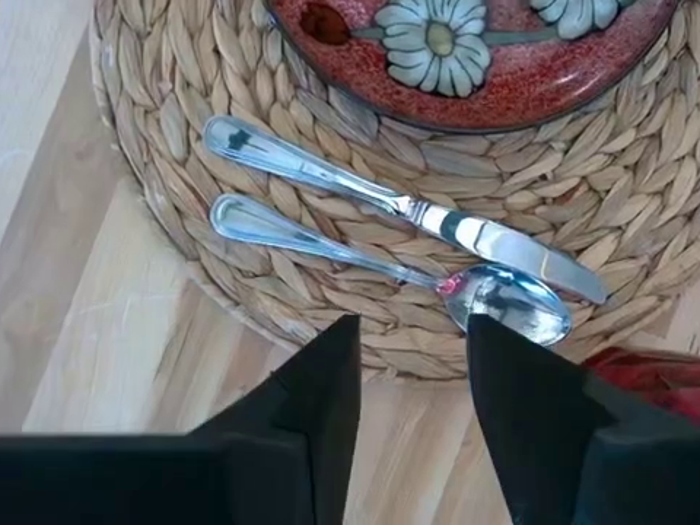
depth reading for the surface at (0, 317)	24.7 centimetres
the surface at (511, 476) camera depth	8.2 centimetres
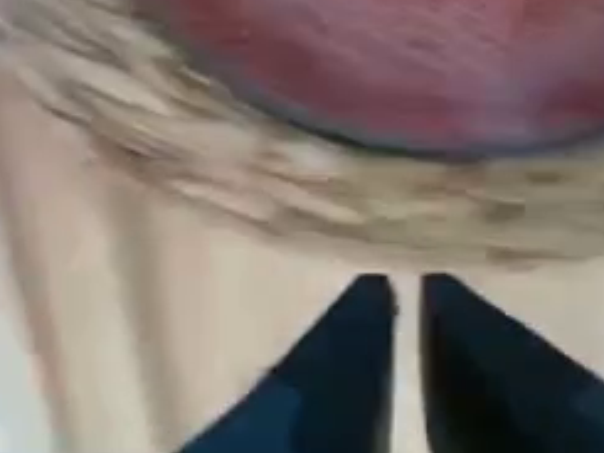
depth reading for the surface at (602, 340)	27.0 centimetres
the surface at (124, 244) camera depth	31.3 centimetres
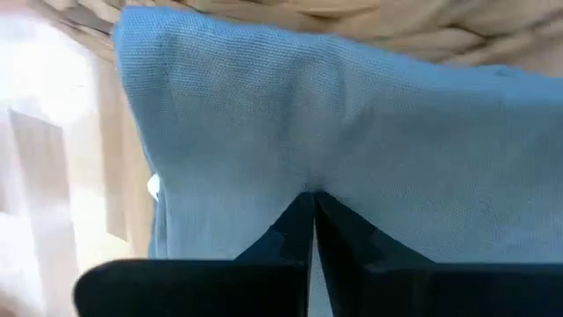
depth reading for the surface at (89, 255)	20.3 centimetres
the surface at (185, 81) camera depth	11.1 centimetres
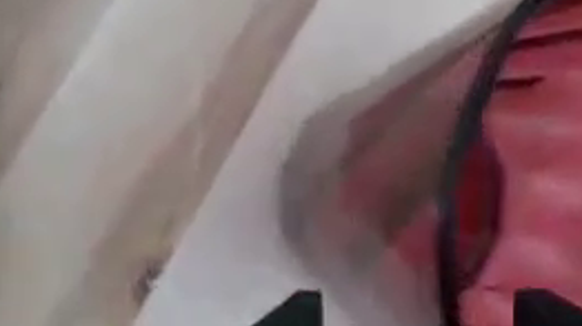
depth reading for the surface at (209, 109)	18.3 centimetres
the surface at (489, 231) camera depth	17.6 centimetres
